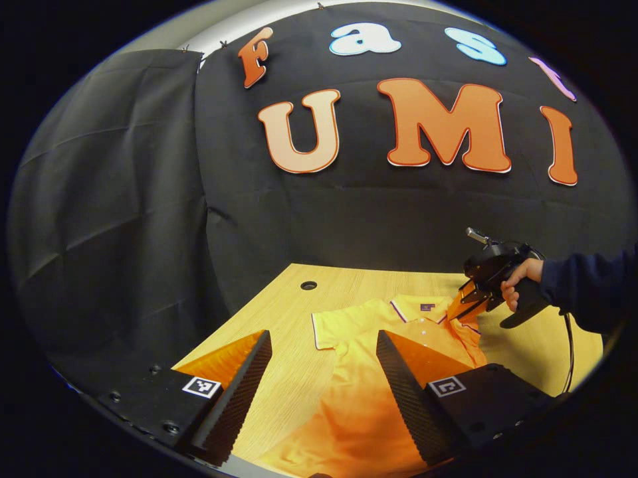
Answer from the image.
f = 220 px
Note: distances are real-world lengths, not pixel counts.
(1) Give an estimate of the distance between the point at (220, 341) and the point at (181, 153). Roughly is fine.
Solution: 0.86 meters
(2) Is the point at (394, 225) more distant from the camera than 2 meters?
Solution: No
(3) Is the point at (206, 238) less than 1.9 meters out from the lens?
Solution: Yes
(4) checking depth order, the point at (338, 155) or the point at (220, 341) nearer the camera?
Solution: The point at (220, 341)
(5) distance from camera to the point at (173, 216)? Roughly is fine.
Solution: 0.72 meters
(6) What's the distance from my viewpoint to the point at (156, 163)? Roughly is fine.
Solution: 0.63 meters
